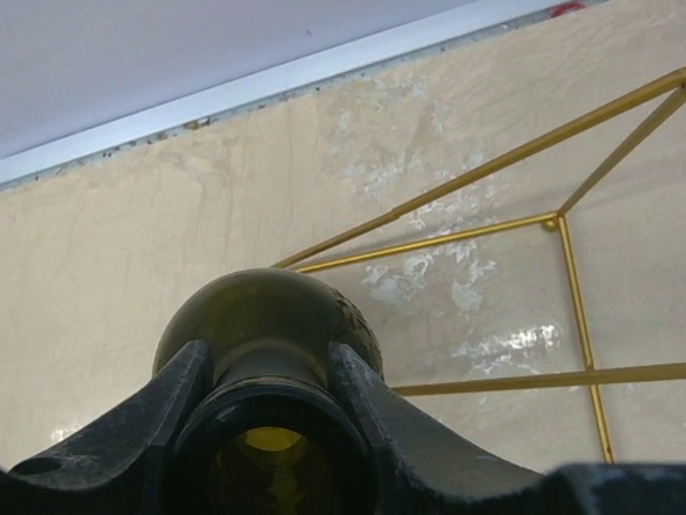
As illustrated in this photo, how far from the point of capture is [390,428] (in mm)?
90

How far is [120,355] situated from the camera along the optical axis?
1.391 feet

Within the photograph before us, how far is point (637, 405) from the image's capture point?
36.6 centimetres

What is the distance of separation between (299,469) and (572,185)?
33.2 cm

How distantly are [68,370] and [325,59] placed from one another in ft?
0.99

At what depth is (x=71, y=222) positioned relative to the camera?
0.45 meters

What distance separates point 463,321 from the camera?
38.8 cm

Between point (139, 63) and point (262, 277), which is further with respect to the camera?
point (139, 63)

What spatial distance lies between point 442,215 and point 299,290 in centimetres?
24.2

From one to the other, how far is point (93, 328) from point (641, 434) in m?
0.38

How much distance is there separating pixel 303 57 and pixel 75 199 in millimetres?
207

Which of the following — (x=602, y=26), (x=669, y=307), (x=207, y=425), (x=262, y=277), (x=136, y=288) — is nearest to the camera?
(x=207, y=425)

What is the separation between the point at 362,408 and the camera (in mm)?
102

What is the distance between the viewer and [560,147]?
393mm

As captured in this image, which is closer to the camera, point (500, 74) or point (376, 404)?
point (376, 404)

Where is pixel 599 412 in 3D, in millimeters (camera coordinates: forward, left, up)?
(367, -152, -93)

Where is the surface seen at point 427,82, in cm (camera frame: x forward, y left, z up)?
(41.4, -5.6, 11.8)

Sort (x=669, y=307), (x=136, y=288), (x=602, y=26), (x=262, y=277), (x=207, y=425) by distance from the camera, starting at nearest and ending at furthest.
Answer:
(x=207, y=425) < (x=262, y=277) < (x=669, y=307) < (x=602, y=26) < (x=136, y=288)

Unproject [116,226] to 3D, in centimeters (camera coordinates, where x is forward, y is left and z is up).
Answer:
(43.9, 17.5, 2.4)

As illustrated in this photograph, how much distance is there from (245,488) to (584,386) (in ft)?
1.04

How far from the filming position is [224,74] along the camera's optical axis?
0.44 meters

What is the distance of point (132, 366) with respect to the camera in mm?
421

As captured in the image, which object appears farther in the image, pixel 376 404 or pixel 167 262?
pixel 167 262
